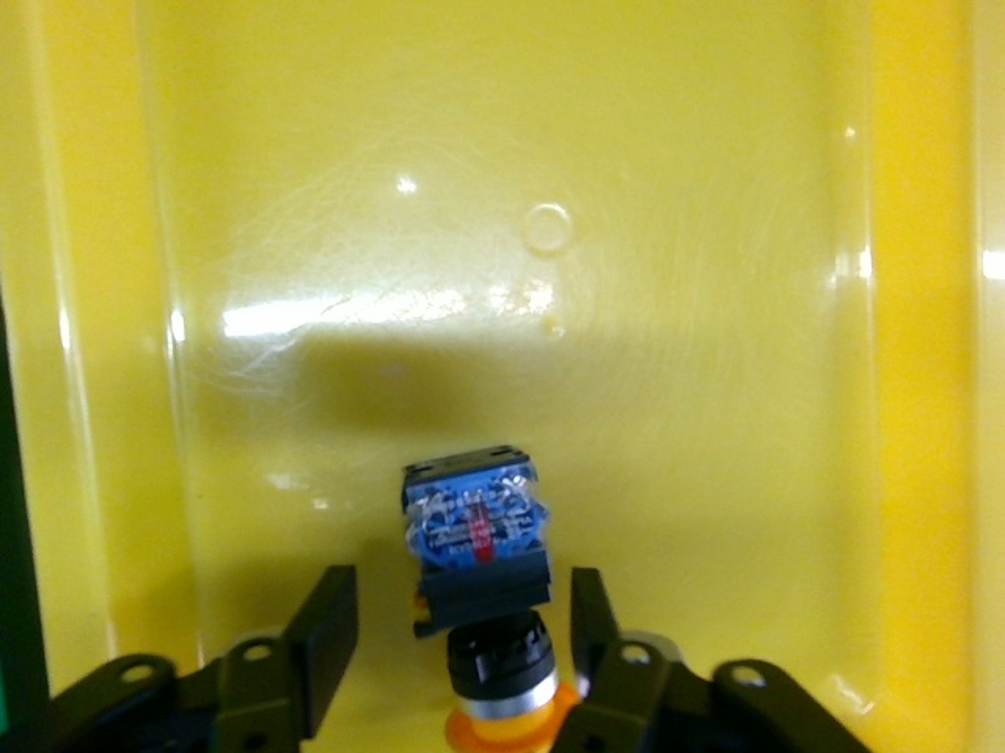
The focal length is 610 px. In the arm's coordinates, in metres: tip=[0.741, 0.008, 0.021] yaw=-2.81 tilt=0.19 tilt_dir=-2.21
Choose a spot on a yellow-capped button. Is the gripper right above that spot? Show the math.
Yellow-capped button: pixel (479, 606)
Going straight down, the gripper lands at: (466, 600)
Gap right in the picture ≈ 0.003 m
Gap up in the picture ≈ 0.001 m
Picture right, in the arm's axes = (cos(yaw), sin(yaw)) = (cos(-2.81), sin(-2.81)) = (-0.946, -0.326)
Picture up, in the arm's axes = (-sin(yaw), cos(yaw)) = (0.326, -0.946)
Move = gap right × picture right + gap up × picture up = 0.003 × (-0.946, -0.326) + 0.001 × (0.326, -0.946) = (-0.003, -0.002) m
Goal = tip + move = (0.741, 0.008) + (-0.003, -0.002) = (0.738, 0.006) m
Length of the move = √((-0.003)² + (-0.002)²) = 0.004 m
Lined up (within 0.02 m)? 0.004 < 0.02, so yes
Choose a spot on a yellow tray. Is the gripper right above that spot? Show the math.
Yellow tray: pixel (754, 314)
Going straight down, the gripper lands at: (466, 600)
Gap right in the picture ≈ 0.096 m
Gap up in the picture ≈ 0.078 m
Picture right, in the arm's axes = (cos(yaw), sin(yaw)) = (cos(-2.81), sin(-2.81)) = (-0.946, -0.326)
Picture up, in the arm's axes = (-sin(yaw), cos(yaw)) = (0.326, -0.946)
Move = gap right × picture right + gap up × picture up = 0.096 × (-0.946, -0.326) + 0.078 × (0.326, -0.946) = (-0.065, -0.105) m
Goal = tip + move = (0.741, 0.008) + (-0.065, -0.105) = (0.676, -0.097) m
Length of the move = √((-0.065)² + (-0.105)²) = 0.123 m
Lined up (within 0.02 m)? 0.123 ≥ 0.02, so no
